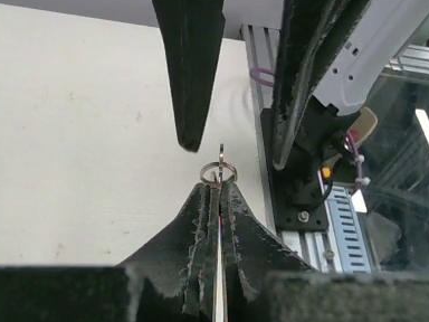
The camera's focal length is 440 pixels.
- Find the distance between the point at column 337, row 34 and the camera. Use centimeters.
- 16.0 cm
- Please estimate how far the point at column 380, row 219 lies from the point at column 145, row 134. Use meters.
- 0.334 m
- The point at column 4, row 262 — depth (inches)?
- 17.7 in
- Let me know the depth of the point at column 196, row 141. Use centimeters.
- 16.1 cm
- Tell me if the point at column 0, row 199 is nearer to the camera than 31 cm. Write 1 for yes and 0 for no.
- 0
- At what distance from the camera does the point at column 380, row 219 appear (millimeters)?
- 588 mm
